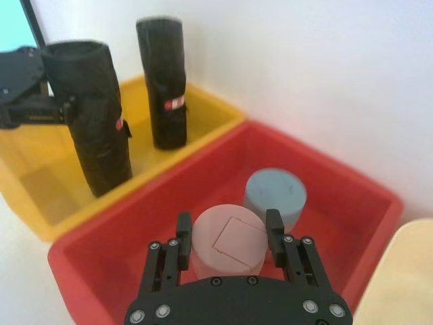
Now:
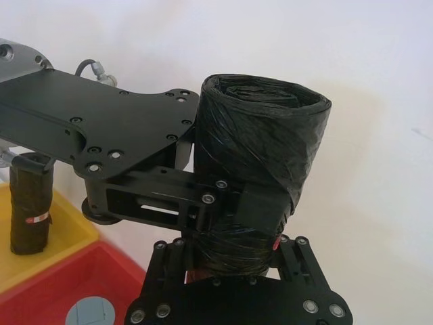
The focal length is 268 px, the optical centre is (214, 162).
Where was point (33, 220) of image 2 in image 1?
[171, 105]
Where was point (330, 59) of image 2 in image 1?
out of view
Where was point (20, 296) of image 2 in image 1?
[183, 176]
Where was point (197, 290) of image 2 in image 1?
on the gripper
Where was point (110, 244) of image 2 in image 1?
[260, 124]
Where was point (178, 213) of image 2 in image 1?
on the gripper
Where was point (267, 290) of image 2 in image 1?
on the gripper
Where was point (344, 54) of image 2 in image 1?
out of view
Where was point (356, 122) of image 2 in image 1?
out of view
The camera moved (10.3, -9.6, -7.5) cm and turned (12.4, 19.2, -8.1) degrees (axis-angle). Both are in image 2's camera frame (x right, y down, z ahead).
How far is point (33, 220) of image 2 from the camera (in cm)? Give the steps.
In image 1: (171, 105)
Lens distortion: small
Corrected for the turn = (171, 105) rotated by (-12.4, -19.2, 8.1) degrees = (78, 148)
Parallax in y = 148 − 220 = -72 px
Pixels from centre = 148 − 162 = -14 px
Depth = (focal length × move down − pixels from centre × move ahead) ÷ parallax = (268 × (-9.6) − (-14) × (-7.5)) ÷ (-72) = (-2572.8 − 105) ÷ (-72) = -2677.8 ÷ (-72) = 37.2 cm
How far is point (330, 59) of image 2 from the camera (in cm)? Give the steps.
In image 1: out of view, so can't triangulate
Depth ≈ 20.1 cm
